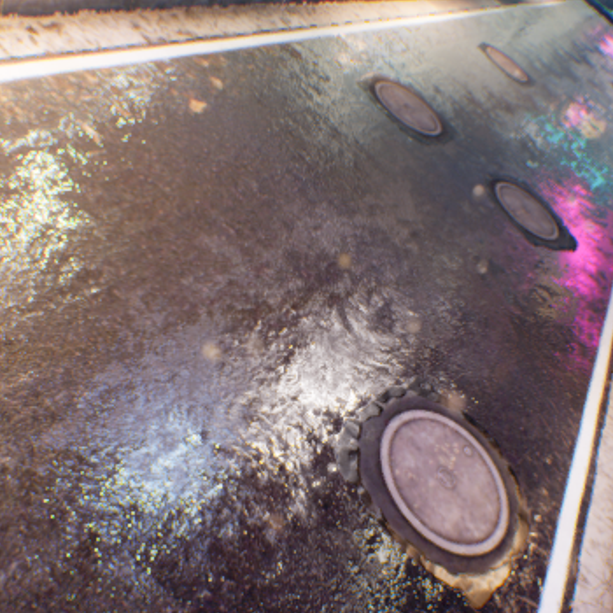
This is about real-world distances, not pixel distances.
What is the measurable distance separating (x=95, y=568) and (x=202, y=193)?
9.48 feet

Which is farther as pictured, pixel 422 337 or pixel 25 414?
pixel 422 337

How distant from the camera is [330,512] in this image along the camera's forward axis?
3.05 meters

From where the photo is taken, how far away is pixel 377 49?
8724mm

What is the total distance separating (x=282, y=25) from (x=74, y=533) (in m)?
6.78

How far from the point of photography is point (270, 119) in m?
5.73

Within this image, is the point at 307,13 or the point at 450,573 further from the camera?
the point at 307,13

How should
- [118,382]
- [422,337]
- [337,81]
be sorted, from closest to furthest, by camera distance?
[118,382] < [422,337] < [337,81]

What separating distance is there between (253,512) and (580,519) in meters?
2.68

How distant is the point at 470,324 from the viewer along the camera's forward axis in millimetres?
5050

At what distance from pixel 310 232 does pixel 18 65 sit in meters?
2.46

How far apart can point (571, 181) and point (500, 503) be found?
23.7 ft

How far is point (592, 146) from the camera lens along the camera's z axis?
1161 cm

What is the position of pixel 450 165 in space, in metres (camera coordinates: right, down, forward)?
(1.82, -1.72, 7.26)

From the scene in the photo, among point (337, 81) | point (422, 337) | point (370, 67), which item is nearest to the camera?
point (422, 337)

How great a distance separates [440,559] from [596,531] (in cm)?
160

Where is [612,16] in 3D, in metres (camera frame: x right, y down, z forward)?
(15.27, -14.19, 29.65)

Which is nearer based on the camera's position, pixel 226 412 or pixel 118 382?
pixel 118 382

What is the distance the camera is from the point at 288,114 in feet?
19.6

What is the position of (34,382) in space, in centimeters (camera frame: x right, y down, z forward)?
(-134, 39, 277)

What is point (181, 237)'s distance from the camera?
399 cm

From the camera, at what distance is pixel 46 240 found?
11.2ft

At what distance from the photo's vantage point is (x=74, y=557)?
2307mm
